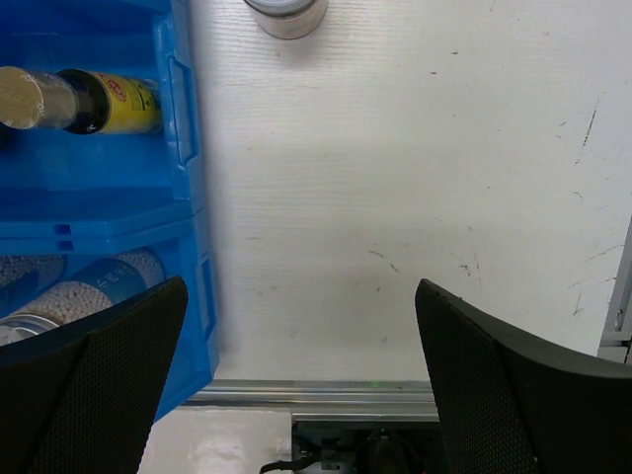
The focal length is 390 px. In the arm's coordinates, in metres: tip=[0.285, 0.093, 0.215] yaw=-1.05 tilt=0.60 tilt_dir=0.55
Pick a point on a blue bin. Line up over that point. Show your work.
Blue bin: pixel (84, 197)
Going straight down, the gripper lands at: (315, 197)
Offset right in the image ~ -0.188 m
Offset up in the image ~ 0.005 m
Image right, in the arm's axes = (cos(yaw), sin(yaw)) = (cos(-1.05), sin(-1.05)) = (0.498, -0.867)
Image up, in the arm's axes = (-sin(yaw), cos(yaw)) = (0.867, 0.498)
Move = offset right * image right + offset up * image up = -0.188 * (0.498, -0.867) + 0.005 * (0.867, 0.498) = (-0.089, 0.165) m
New position = tip + move = (0.285, 0.093) + (-0.089, 0.165) = (0.196, 0.258) m
Length of the move = sqrt((-0.089)**2 + 0.165**2) = 0.187 m
Lined up before the move (within 0.02 m)? 0.187 >= 0.02, so no
